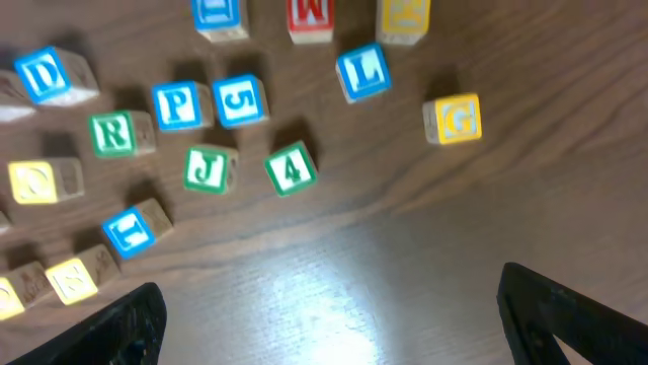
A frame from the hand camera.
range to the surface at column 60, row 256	28 centimetres.
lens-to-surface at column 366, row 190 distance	26 centimetres.
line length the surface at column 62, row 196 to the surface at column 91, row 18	13 centimetres.
